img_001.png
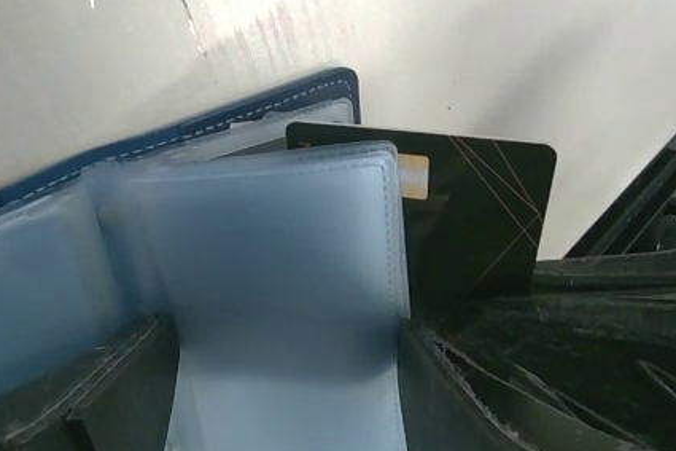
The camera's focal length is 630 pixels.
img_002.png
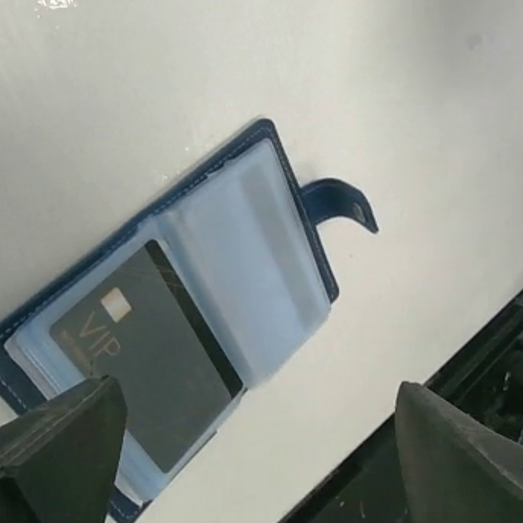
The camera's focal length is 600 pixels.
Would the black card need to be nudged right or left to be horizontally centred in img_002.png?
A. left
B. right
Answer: B.
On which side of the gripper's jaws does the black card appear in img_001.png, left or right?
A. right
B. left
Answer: A.
